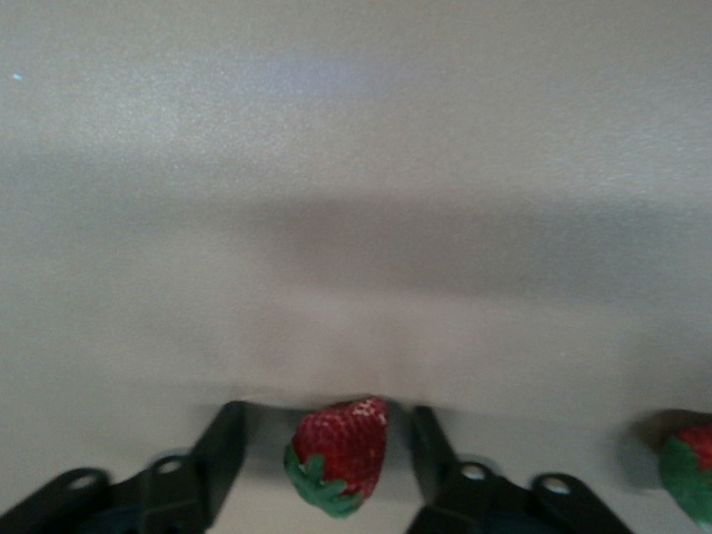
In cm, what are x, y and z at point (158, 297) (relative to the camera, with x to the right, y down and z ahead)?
(-6.7, 1.0, 14.3)

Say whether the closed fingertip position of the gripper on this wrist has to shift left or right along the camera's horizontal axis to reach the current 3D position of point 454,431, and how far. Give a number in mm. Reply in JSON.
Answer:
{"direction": "right", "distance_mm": 44}

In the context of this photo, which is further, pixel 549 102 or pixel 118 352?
pixel 118 352

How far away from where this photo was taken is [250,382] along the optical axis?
14.8 cm

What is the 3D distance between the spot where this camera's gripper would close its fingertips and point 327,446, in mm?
37

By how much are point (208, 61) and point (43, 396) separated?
0.427 feet

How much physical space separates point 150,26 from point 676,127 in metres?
0.158

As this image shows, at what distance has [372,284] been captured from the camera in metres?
0.139

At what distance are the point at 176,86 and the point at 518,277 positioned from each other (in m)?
0.121

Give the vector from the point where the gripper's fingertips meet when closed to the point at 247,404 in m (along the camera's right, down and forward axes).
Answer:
(-0.028, -0.012, -0.014)

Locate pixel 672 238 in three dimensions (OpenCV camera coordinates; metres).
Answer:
(0.096, -0.009, 0.131)

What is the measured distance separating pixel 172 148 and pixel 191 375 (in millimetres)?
76

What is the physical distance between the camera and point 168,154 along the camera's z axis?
0.438 ft

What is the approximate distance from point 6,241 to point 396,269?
0.130 m

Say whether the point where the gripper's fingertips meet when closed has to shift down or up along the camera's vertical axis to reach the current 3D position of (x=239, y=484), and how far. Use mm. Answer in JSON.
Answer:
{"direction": "down", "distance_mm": 19}

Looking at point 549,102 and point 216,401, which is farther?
point 216,401

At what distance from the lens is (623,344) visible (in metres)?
0.139

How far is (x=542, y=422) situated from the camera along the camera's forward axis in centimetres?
14.6

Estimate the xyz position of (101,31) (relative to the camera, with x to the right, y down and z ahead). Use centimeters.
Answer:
(-7.7, -7.1, 12.7)

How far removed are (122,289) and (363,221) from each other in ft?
0.275

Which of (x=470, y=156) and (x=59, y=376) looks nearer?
(x=470, y=156)

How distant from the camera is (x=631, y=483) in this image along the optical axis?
14.9 centimetres

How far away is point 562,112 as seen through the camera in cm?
12.5

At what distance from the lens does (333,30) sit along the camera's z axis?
0.124 m

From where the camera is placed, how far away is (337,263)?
0.452 ft
